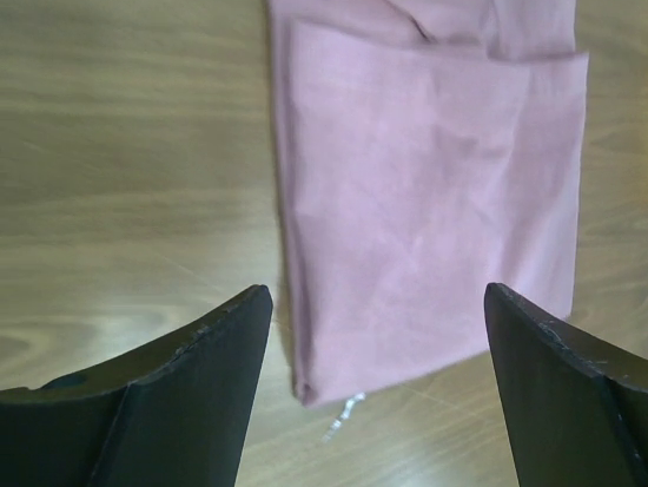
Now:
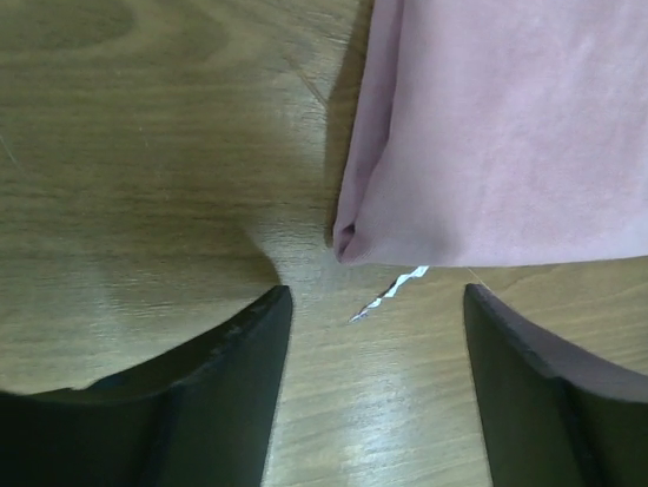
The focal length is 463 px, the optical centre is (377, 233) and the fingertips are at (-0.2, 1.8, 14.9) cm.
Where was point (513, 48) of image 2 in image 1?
[373, 259]
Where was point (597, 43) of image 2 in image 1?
[425, 237]
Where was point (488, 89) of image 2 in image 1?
[364, 286]
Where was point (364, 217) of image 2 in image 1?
[311, 379]
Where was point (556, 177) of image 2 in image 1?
[425, 317]
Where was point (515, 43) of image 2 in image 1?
[373, 255]
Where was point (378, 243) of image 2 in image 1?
[323, 391]
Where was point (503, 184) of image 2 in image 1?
[391, 334]
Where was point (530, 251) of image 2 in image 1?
[424, 365]
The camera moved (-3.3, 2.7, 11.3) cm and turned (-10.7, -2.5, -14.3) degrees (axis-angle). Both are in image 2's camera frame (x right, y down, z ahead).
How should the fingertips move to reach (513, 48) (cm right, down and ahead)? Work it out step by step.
In image 1: (373, 259)
Lens distortion: small
Without the rotation = (373, 259) rotated by (10.7, 2.5, 14.3) degrees = (398, 174)
Disparity in y = 174 − 48 = 126 px
Pixels from centre = 174 − 233 = -59 px
Depth = (focal length × move down − pixels from centre × move ahead) ÷ disparity = (463 × 2.7 − (-59) × 11.3) ÷ 126 = (1250.1 − (-666.7)) ÷ 126 = 1916.8 ÷ 126 = 15.2 cm
Right of the camera = (x − centre x) × depth ÷ focal length = (513 − 377) × 15.2 ÷ 463 = 4.5 cm
Down from the camera = (y − centre y) × depth ÷ focal length = (48 − 233) × 15.2 ÷ 463 = -6.1 cm
Offset = (right, down, depth) − fingertips = (4.5, -6.1, 15.2) − (-0.2, 1.8, 14.9) = (4.7, -7.9, 0.3) cm
Would the fingertips close on that exact spot? no
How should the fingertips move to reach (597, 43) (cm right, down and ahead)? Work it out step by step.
In image 1: (425, 237)
Lens distortion: small
Without the rotation = (425, 237) rotated by (10.7, 2.5, 14.3) degrees = (455, 165)
Disparity in x = 455 − 597 = -142 px
Pixels from centre = 455 − 377 = 78 px
Depth = (focal length × move right − pixels from centre × move ahead) ÷ disparity = (463 × (-3.3) − 78 × 11.3) ÷ (-142) = (-1527.9 − 881.4) ÷ (-142) = -2409.3 ÷ (-142) = 17.0 cm
Right of the camera = (x − centre x) × depth ÷ focal length = (597 − 377) × 17.0 ÷ 463 = 8.1 cm
Down from the camera = (y − centre y) × depth ÷ focal length = (43 − 233) × 17.0 ÷ 463 = -7.0 cm
Offset = (right, down, depth) − fingertips = (8.1, -7.0, 17.0) − (-0.2, 1.8, 14.9) = (8.3, -8.8, 2.1) cm
Would the fingertips close on that exact spot? no
